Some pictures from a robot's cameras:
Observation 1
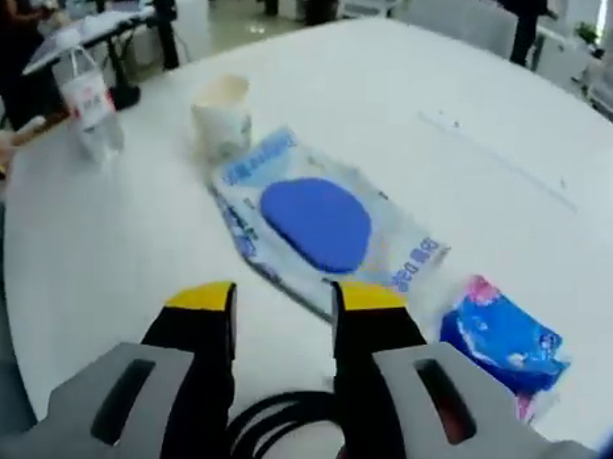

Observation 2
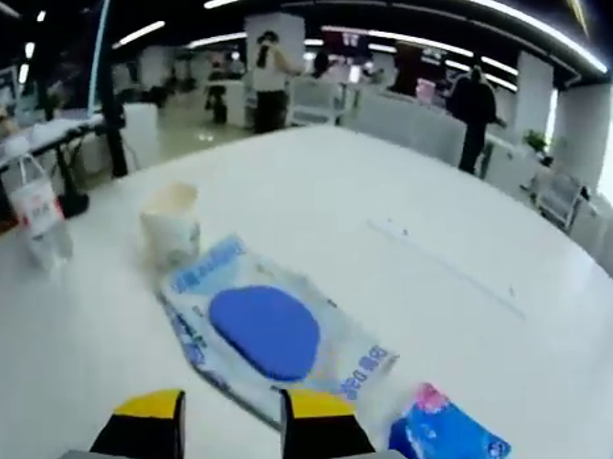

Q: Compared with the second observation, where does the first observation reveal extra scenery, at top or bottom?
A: Bottom
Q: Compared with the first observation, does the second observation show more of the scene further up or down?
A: Up
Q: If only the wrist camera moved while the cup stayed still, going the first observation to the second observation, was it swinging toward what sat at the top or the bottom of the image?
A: The top
